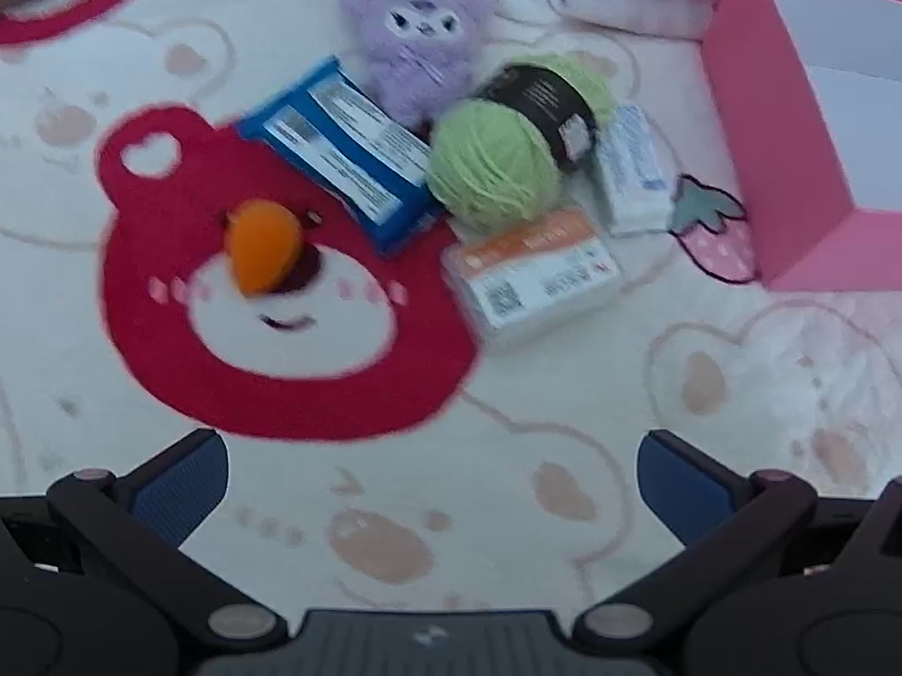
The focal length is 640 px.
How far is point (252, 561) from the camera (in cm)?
29.6
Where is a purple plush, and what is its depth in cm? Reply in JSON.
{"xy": [411, 48], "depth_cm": 38.6}
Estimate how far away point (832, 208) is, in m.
0.287
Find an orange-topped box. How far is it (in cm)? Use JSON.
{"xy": [531, 280], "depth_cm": 33.9}
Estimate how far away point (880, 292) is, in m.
0.370
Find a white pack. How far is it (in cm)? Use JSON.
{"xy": [632, 169], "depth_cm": 38.0}
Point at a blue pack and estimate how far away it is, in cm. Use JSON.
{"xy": [343, 153], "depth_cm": 37.2}
